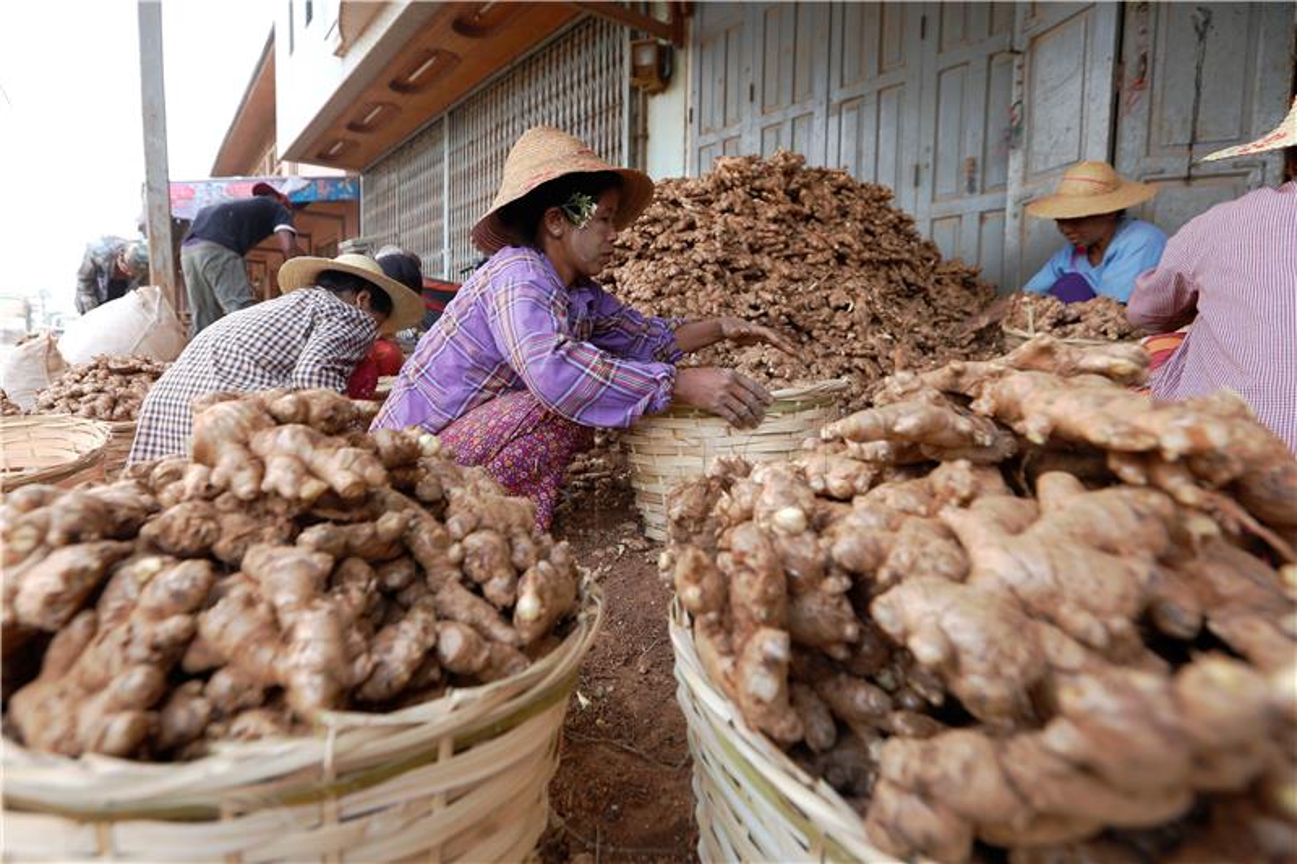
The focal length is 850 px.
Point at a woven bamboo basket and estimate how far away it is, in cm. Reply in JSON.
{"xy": [714, 440], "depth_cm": 176.8}
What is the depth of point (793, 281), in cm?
238.8
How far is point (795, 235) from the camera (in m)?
2.51
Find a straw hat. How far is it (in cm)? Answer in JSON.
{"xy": [552, 166], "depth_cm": 164.3}
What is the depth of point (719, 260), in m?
2.40
